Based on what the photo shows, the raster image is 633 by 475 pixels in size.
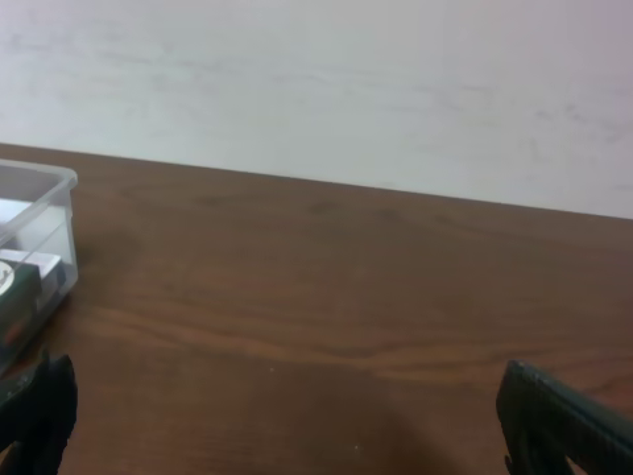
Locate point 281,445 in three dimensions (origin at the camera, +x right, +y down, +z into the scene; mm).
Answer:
(-22, 129, 264)

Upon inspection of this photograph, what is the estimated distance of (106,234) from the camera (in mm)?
437

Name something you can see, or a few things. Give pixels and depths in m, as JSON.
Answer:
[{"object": "container", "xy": [53, 198], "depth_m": 0.312}]

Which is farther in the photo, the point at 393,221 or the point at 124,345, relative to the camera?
the point at 393,221

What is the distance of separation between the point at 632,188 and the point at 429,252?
342 mm

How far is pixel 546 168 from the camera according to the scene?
1.977ft

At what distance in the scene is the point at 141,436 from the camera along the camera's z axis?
0.255 metres

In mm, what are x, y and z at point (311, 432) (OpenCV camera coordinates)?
(-3, 125, 276)

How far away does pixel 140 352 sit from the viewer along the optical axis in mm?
310

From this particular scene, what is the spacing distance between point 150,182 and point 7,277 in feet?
0.967

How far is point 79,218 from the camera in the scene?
1.507 ft

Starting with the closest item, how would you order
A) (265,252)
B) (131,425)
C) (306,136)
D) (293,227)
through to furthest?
(131,425) < (265,252) < (293,227) < (306,136)

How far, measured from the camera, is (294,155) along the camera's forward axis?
1.979 feet

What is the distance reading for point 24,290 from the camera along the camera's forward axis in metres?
0.288

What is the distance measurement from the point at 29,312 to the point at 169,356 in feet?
0.353

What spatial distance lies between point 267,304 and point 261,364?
0.070m

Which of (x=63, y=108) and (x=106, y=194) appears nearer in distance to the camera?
(x=106, y=194)

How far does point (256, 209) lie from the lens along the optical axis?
52.8 centimetres
